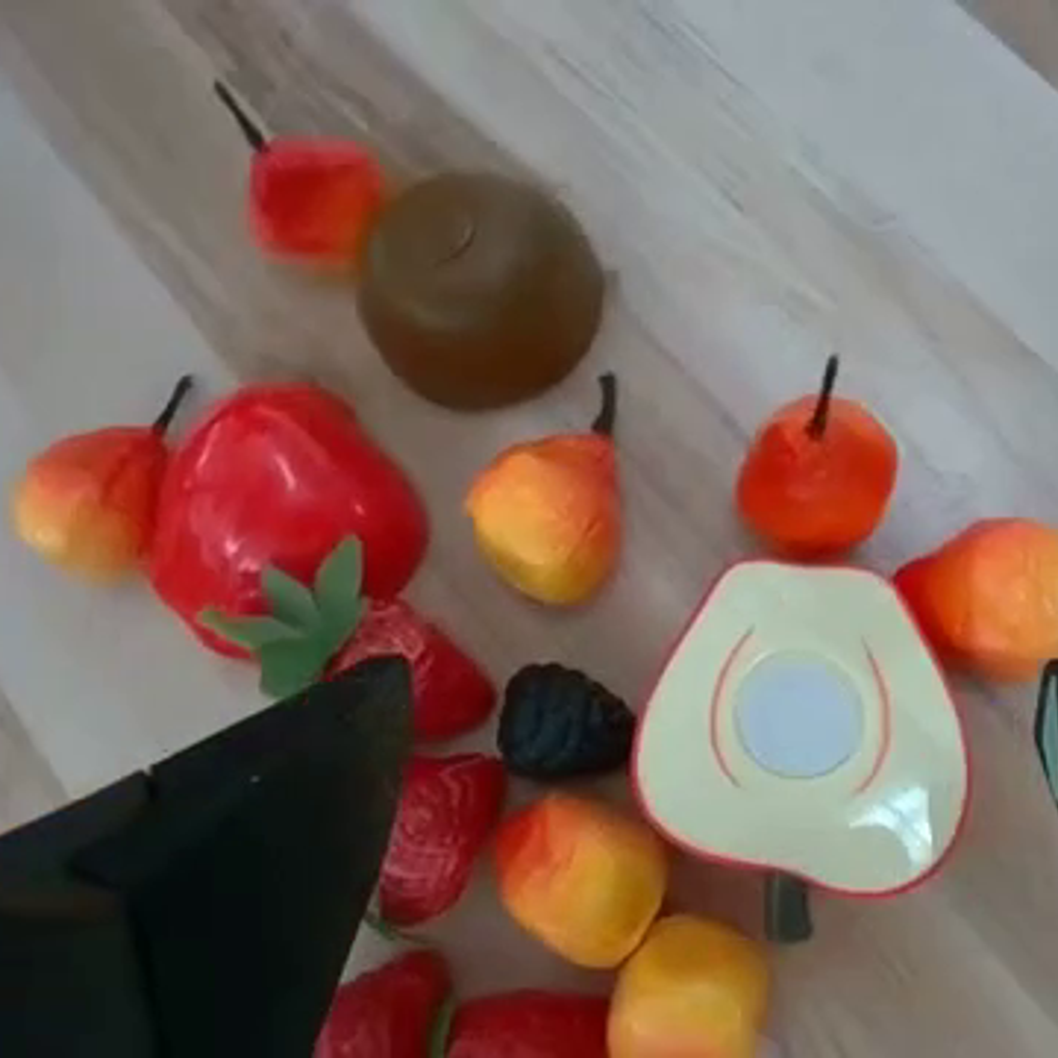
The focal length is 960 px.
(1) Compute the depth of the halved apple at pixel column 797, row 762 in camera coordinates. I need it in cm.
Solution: Approximately 16 centimetres.
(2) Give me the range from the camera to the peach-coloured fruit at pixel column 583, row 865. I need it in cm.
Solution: Approximately 17 centimetres.
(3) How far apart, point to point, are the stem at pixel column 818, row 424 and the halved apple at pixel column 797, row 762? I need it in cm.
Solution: Approximately 6 centimetres.
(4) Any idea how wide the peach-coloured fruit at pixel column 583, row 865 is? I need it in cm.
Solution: Approximately 3 centimetres.
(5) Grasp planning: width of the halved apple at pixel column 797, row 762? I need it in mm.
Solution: Approximately 53 millimetres.
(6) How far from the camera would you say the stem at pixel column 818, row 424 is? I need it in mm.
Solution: Approximately 161 millimetres.
